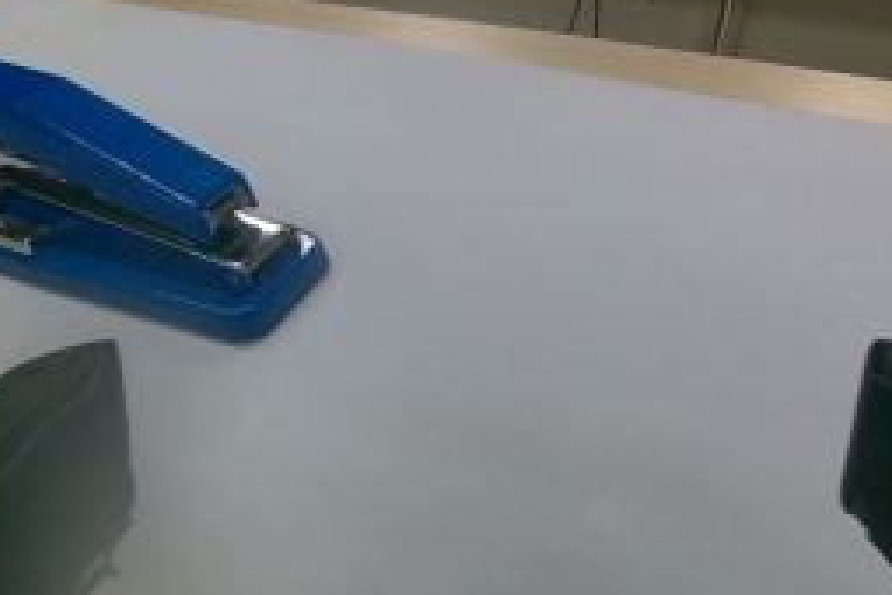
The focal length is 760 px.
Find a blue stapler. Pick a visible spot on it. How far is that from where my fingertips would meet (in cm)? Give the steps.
Where the fingertips would meet: pixel (475, 361), depth ≈ 11.2 cm
Blue stapler: pixel (110, 218), depth ≈ 24.0 cm
Forward = object depth − fingertip depth = 24.0 − 11.2 = 12.8 cm
Right of the fingertips ≈ -10.5 cm
Down from the fingertips ≈ -3.8 cm
Total distance = √(forward² + right² + down²) = √(12.8² + (-10.5)² + (-3.8)²) = 17.0 cm
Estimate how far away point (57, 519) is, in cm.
7.5
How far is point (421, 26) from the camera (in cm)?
48.3
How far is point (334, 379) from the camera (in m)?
0.214
